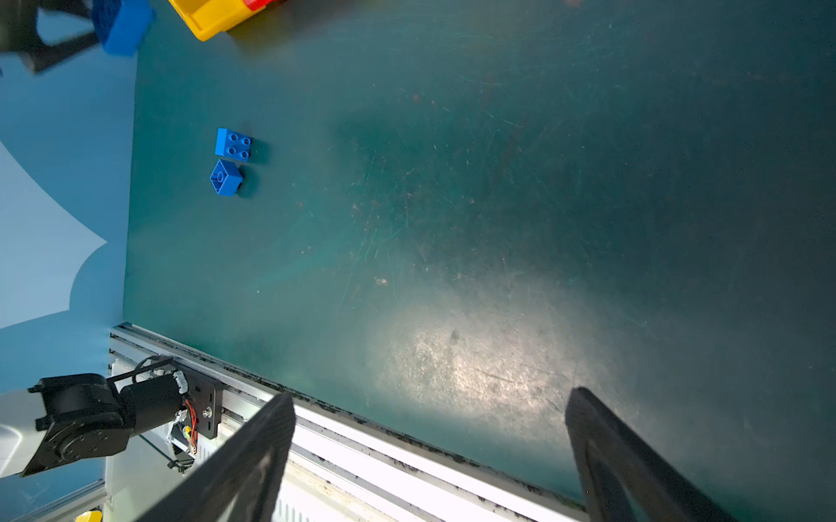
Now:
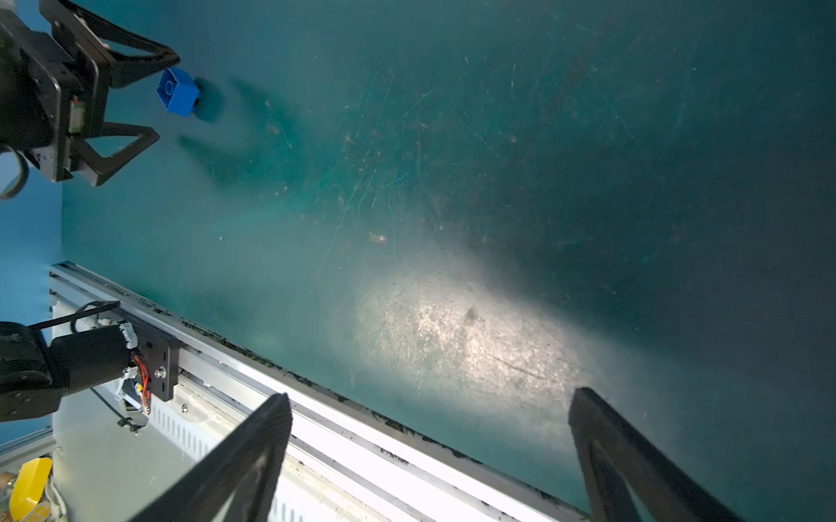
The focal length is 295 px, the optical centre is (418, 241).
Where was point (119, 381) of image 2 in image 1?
[169, 426]
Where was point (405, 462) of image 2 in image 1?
[415, 470]
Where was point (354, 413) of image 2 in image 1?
[370, 430]
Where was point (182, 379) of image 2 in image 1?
[225, 417]
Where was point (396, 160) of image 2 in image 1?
[391, 221]
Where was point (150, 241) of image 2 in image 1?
[200, 299]
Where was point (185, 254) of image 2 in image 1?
[229, 307]
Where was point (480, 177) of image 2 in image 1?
[452, 229]
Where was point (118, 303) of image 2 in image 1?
[171, 357]
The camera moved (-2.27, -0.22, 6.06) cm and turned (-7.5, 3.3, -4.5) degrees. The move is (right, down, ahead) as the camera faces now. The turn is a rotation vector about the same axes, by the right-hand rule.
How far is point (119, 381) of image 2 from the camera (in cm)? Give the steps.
Match in image 1: (169, 426)
Lens distortion: small, but non-square pixels can throw off triangulation
Estimated depth ≈ 39.2 cm
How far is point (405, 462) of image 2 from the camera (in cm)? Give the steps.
Match in image 1: (415, 470)
Lens distortion: small, but non-square pixels can throw off triangulation
Estimated depth ≈ 21.6 cm
